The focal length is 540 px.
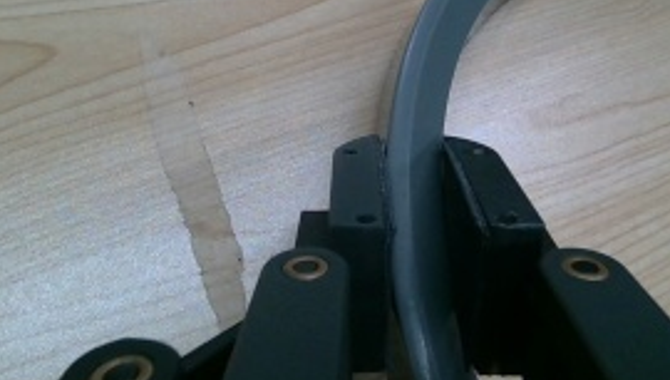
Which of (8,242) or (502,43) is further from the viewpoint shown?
(502,43)

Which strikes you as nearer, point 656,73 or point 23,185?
point 23,185

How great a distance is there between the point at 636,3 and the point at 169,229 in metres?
0.16

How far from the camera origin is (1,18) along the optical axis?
0.406ft

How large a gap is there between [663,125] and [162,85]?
13.8cm

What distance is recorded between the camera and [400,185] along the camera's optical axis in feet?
0.31

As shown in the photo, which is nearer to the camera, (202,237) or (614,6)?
(202,237)

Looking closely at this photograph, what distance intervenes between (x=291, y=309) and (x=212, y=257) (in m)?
0.05

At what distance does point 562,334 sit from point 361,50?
0.10 m

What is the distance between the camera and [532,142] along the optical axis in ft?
0.46

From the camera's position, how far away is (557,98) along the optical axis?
0.15 meters

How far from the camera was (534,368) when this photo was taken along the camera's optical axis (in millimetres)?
75

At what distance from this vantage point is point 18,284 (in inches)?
4.22

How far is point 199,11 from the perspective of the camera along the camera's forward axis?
134 millimetres

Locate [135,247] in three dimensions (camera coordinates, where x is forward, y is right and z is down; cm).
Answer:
(11.3, -4.1, 1.1)

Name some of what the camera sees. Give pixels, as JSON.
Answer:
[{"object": "grey ring", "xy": [423, 105]}]

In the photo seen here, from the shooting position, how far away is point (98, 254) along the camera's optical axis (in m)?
0.11

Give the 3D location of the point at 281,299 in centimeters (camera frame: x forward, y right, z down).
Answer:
(6.7, -0.6, 1.3)
